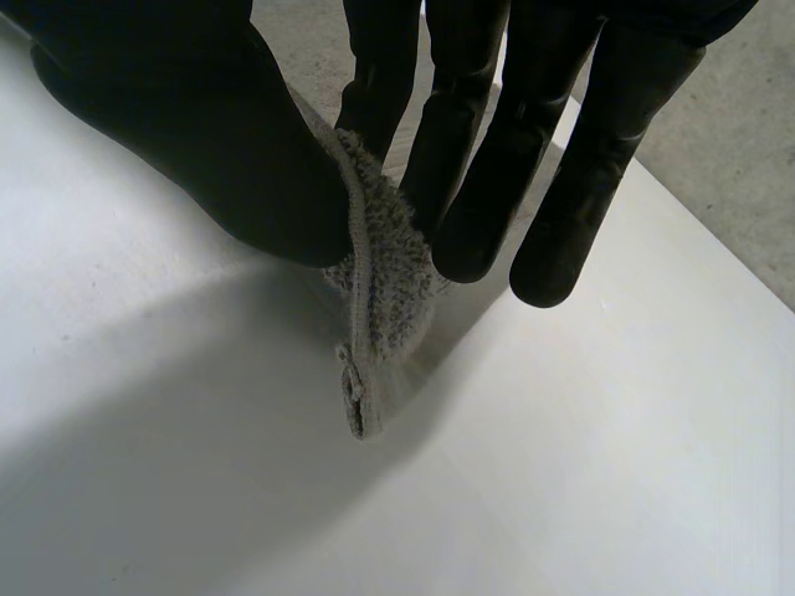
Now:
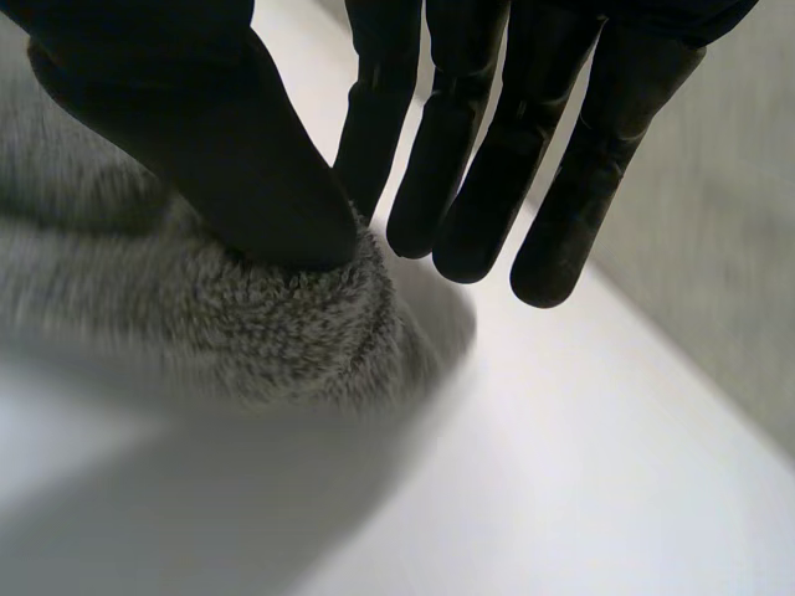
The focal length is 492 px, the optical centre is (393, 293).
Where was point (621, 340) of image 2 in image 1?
[663, 232]
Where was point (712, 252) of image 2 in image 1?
[775, 135]
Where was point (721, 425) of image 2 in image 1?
[766, 319]
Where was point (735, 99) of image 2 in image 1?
out of view
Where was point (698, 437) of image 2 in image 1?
[739, 329]
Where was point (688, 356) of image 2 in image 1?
[738, 251]
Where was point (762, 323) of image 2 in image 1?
out of view
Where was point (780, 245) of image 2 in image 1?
out of view
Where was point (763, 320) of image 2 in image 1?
out of view
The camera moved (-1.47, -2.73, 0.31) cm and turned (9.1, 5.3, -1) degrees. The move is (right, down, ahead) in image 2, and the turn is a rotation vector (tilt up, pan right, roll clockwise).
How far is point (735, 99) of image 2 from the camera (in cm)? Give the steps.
Match in image 1: out of view, so can't triangulate
Depth by eye ~ 52.1 cm
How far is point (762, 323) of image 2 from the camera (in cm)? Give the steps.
Match in image 1: out of view, so can't triangulate
Depth by eye ~ 55.0 cm
